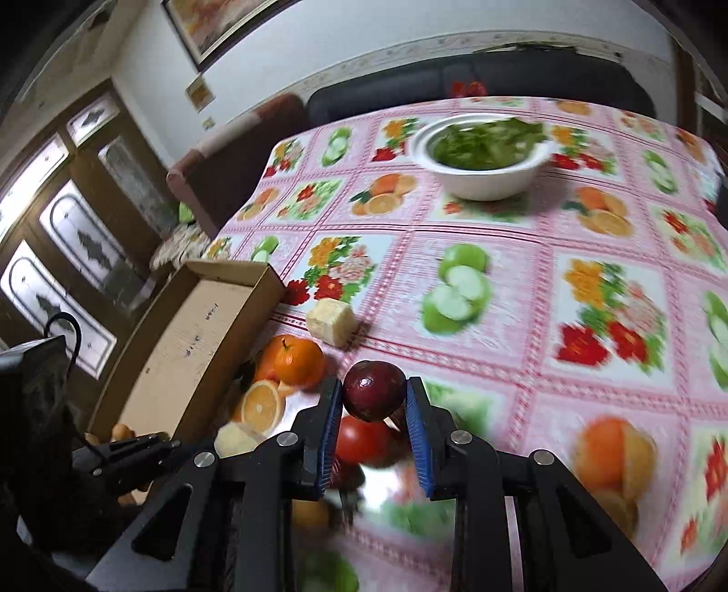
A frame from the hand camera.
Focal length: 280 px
**what is distance of pixel [285, 250] to the camera**
About 0.32 m

**For this image, determine the depth of pixel [188, 134].**
About 1.90 m

**What's the distance from my viewpoint to pixel [271, 137]?**
About 1.31 m

